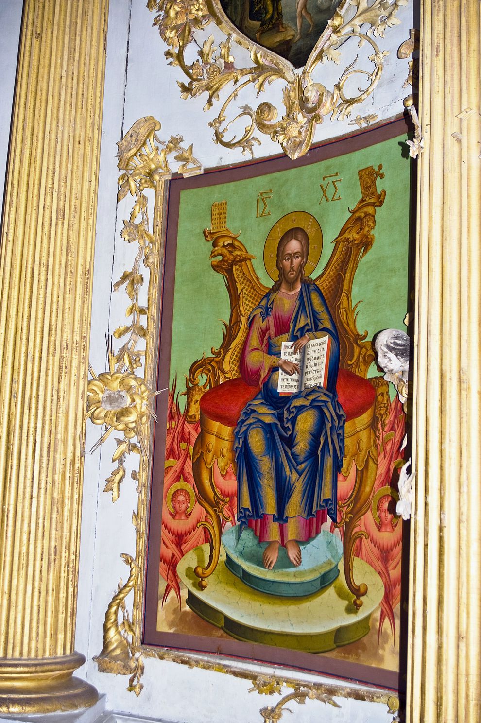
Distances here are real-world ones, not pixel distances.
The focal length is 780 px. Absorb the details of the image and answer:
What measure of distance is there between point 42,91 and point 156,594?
302cm

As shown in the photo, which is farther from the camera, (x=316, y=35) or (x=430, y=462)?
(x=316, y=35)

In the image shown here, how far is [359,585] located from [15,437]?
6.58 ft

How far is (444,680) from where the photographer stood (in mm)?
2871

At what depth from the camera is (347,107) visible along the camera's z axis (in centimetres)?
413

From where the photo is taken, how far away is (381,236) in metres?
3.88

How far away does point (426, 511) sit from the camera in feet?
9.95

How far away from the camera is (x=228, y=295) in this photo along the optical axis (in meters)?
4.41

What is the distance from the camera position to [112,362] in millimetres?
4594

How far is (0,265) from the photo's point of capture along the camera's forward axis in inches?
178

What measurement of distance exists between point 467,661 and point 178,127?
3.39 metres

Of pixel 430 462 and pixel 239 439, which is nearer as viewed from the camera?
pixel 430 462

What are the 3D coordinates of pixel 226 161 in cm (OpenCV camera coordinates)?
(-8, -117, 456)

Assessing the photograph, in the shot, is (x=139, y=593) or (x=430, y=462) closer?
(x=430, y=462)

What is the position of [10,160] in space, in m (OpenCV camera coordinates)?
(-1.37, -1.20, 4.66)

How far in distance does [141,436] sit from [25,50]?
2.47m

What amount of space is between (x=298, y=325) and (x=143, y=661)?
199cm

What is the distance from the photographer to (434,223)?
10.5 ft

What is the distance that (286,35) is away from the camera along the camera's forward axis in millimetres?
4449

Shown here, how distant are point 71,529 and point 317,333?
68.3 inches

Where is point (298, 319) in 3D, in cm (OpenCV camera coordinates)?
(31, -22, 414)
